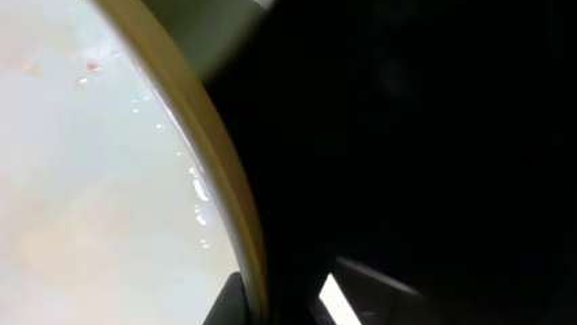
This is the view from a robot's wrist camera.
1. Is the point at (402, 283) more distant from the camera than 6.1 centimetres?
yes
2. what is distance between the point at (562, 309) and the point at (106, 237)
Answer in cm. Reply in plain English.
Best guess: 11.1 centimetres.
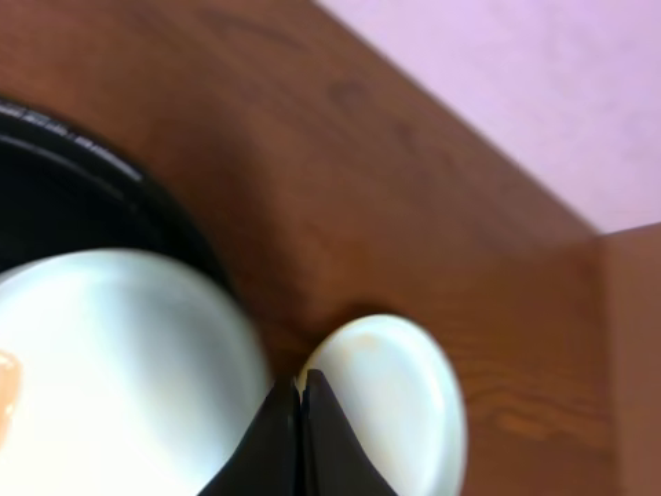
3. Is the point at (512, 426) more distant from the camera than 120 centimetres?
no
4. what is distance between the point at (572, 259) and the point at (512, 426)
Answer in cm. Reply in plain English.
Best guess: 29.9 centimetres.
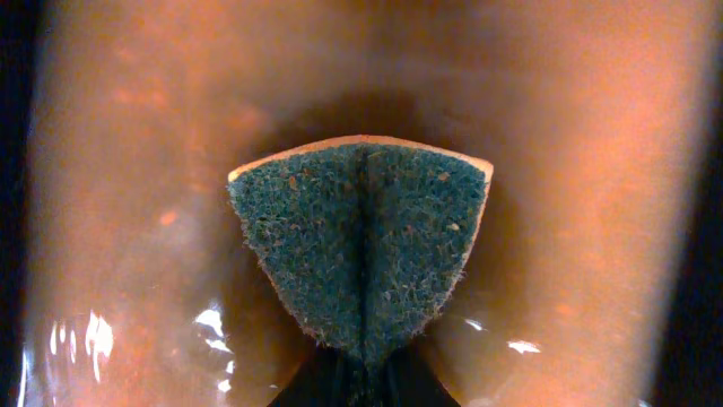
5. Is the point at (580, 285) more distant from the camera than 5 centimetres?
yes
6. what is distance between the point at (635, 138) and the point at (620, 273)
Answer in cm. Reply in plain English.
Best guess: 3.7 centimetres.
